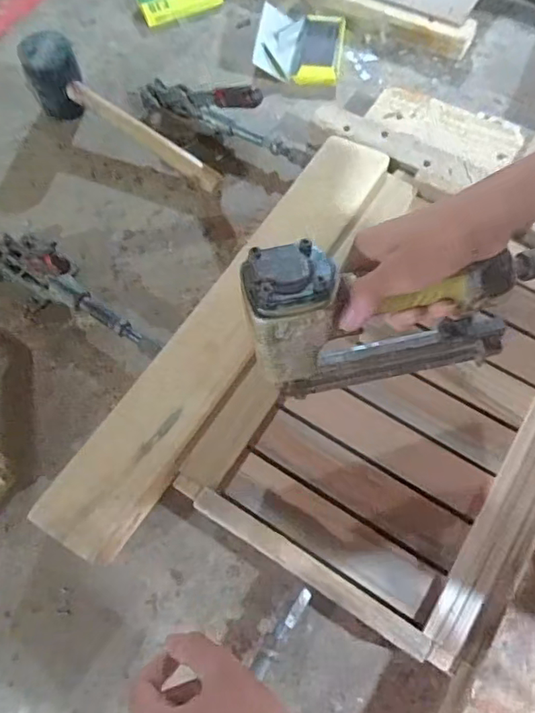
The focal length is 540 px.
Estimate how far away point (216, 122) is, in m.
0.66
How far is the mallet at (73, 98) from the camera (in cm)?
69.4
